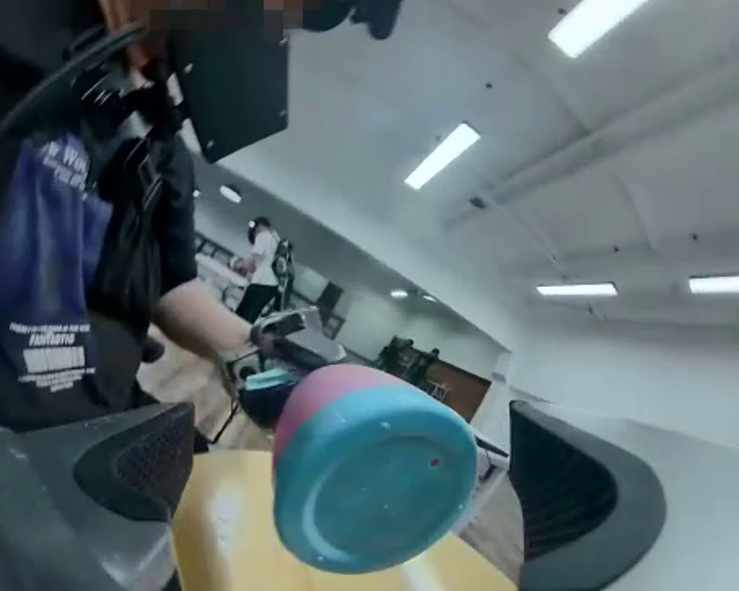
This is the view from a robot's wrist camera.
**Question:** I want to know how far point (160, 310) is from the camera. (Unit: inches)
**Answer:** about 11.6 inches

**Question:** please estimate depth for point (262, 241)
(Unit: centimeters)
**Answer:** about 216.7 centimeters

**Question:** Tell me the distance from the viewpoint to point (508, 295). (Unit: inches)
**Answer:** about 167.5 inches

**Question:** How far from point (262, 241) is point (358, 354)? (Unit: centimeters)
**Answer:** about 360.7 centimeters

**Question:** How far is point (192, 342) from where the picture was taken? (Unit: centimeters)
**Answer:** about 30.7 centimeters

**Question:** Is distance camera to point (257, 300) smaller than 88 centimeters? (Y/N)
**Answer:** N

